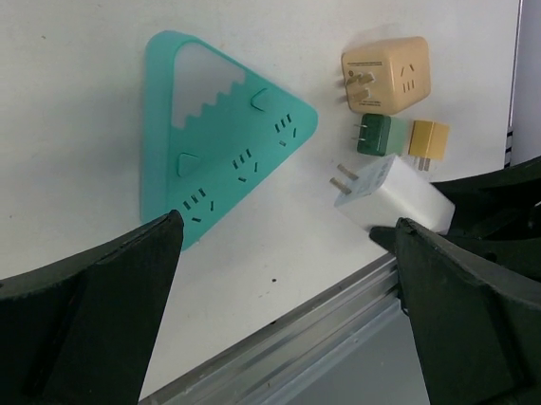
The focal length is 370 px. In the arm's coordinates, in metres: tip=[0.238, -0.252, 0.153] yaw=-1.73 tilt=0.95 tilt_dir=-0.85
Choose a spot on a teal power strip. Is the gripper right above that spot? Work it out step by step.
Teal power strip: at (215, 138)
Spot straight below the gripper: (179, 182)
Offset right in the image ~ 0.023 m
Offset up in the image ~ 0.025 m
Image right, in the arm's axes = (cos(yaw), sin(yaw)) = (cos(-1.73), sin(-1.73)) = (-0.159, -0.987)
Image up, in the arm's axes = (-sin(yaw), cos(yaw)) = (0.987, -0.159)
Move = offset right * image right + offset up * image up = 0.023 * (-0.159, -0.987) + 0.025 * (0.987, -0.159) = (0.021, -0.027) m
Goal = tip + move = (0.238, -0.252) + (0.021, -0.027) = (0.259, -0.279) m
Length of the move = sqrt(0.021**2 + (-0.027)**2) = 0.034 m
Lined up (within 0.02 m)? 0.034 >= 0.02, so no
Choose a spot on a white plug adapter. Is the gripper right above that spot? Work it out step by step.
White plug adapter: at (384, 192)
Spot straight below the gripper: (179, 182)
Offset right in the image ~ 0.087 m
Offset up in the image ~ -0.003 m
Image right, in the arm's axes = (cos(yaw), sin(yaw)) = (cos(-1.73), sin(-1.73)) = (-0.159, -0.987)
Image up, in the arm's axes = (-sin(yaw), cos(yaw)) = (0.987, -0.159)
Move = offset right * image right + offset up * image up = 0.087 * (-0.159, -0.987) + (-0.003) * (0.987, -0.159) = (-0.017, -0.085) m
Goal = tip + move = (0.238, -0.252) + (-0.017, -0.085) = (0.221, -0.337) m
Length of the move = sqrt((-0.017)**2 + (-0.085)**2) = 0.087 m
Lined up (within 0.02 m)? 0.087 >= 0.02, so no
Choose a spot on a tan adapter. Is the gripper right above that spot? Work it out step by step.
Tan adapter: at (386, 72)
Spot straight below the gripper: (179, 182)
Offset right in the image ~ 0.172 m
Offset up in the image ~ 0.074 m
Image right, in the arm's axes = (cos(yaw), sin(yaw)) = (cos(-1.73), sin(-1.73)) = (-0.159, -0.987)
Image up, in the arm's axes = (-sin(yaw), cos(yaw)) = (0.987, -0.159)
Move = offset right * image right + offset up * image up = 0.172 * (-0.159, -0.987) + 0.074 * (0.987, -0.159) = (0.046, -0.182) m
Goal = tip + move = (0.238, -0.252) + (0.046, -0.182) = (0.284, -0.434) m
Length of the move = sqrt(0.046**2 + (-0.182)**2) = 0.188 m
Lined up (within 0.02 m)? 0.188 >= 0.02, so no
